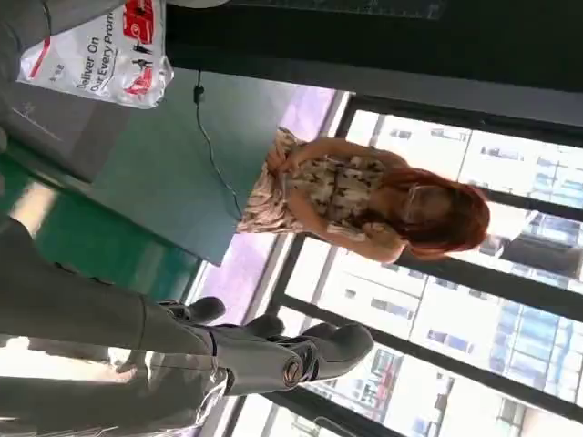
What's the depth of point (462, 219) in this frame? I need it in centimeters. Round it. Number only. 104
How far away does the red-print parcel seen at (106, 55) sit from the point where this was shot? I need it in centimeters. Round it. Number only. 32
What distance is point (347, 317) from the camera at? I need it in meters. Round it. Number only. 2.68
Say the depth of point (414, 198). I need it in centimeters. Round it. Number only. 111
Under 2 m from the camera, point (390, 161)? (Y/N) Y
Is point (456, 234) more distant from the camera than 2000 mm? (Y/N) N
